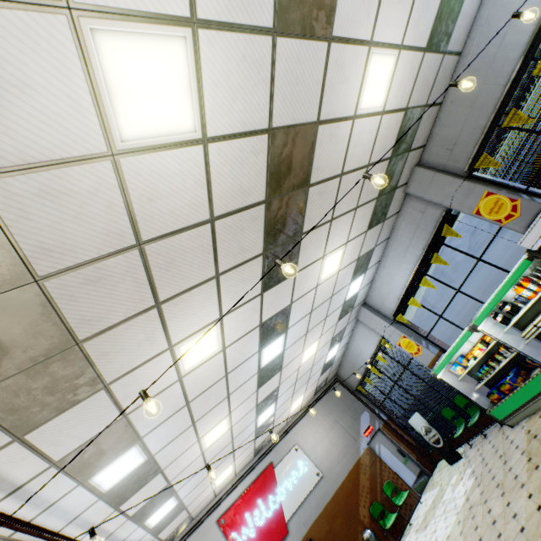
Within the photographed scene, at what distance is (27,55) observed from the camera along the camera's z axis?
1.66 meters

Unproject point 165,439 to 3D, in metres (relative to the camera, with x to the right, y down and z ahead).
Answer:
(-2.00, 3.22, 5.14)

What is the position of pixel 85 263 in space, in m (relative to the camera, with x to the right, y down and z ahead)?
(-1.72, -0.07, 2.52)

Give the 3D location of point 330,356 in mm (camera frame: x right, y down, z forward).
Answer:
(2425, 3442, 10852)

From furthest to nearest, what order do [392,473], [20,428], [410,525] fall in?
[392,473] → [410,525] → [20,428]

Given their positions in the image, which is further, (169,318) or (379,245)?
(379,245)

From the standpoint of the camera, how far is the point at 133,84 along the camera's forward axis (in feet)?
6.88

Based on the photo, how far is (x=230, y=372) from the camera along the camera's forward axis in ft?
18.3

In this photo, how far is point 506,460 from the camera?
6.18 meters

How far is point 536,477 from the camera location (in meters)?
4.88

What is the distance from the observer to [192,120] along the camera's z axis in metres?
2.54

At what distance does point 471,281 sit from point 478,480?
6782cm

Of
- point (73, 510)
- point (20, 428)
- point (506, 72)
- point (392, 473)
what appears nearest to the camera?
point (20, 428)

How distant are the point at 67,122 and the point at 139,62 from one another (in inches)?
27.6

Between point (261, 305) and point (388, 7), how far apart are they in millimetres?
4712

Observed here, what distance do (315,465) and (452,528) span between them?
500 centimetres

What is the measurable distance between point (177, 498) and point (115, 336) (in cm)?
652

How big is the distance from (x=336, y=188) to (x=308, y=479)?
10.6 metres

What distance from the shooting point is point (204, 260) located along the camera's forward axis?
139 inches

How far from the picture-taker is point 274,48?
8.98 ft

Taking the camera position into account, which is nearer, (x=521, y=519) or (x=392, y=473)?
(x=521, y=519)

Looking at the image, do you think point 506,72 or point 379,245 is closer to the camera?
point 506,72

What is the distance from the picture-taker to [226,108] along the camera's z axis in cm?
270
